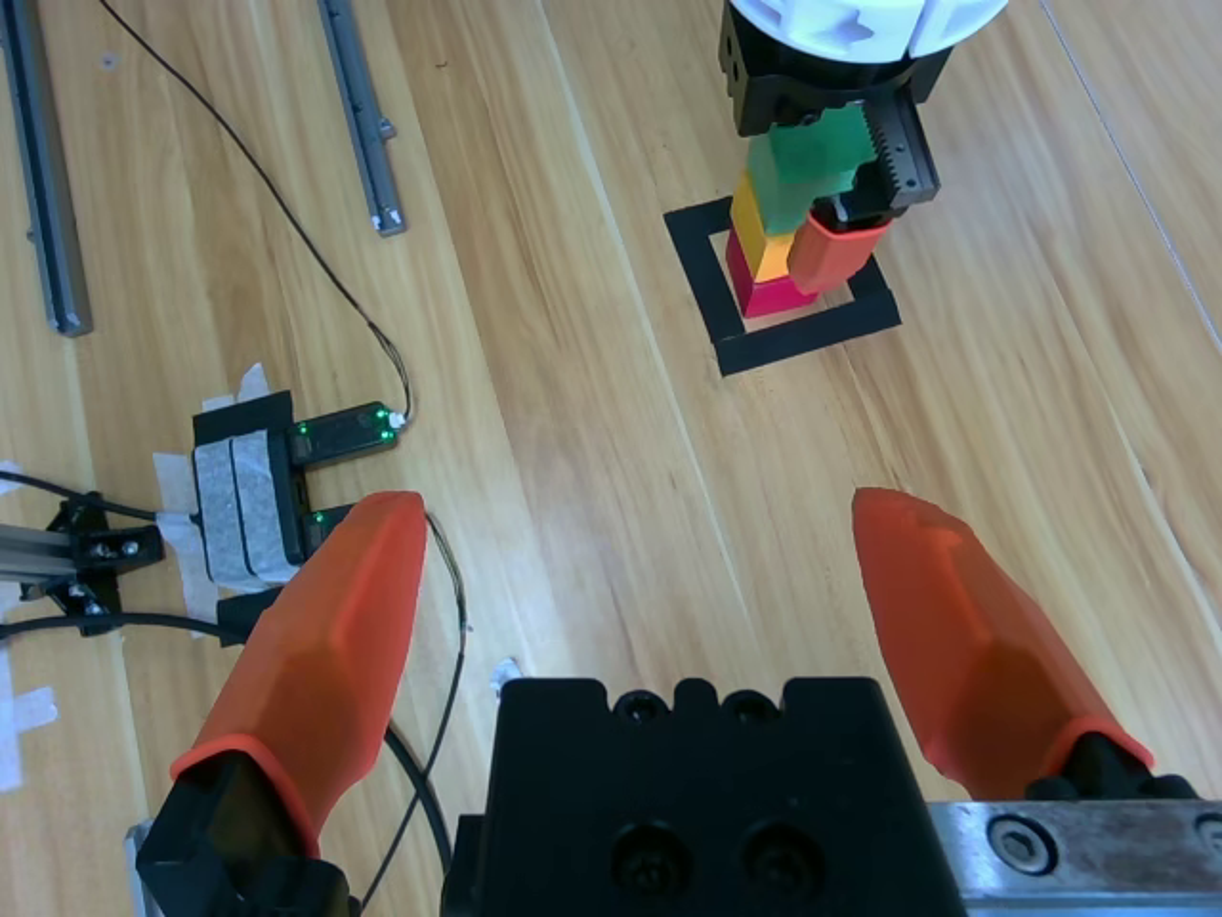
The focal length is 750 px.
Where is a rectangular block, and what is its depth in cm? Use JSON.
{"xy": [766, 249], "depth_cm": 33.6}
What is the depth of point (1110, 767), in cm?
8.4
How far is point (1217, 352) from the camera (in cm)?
39.3
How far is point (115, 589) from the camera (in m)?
0.391
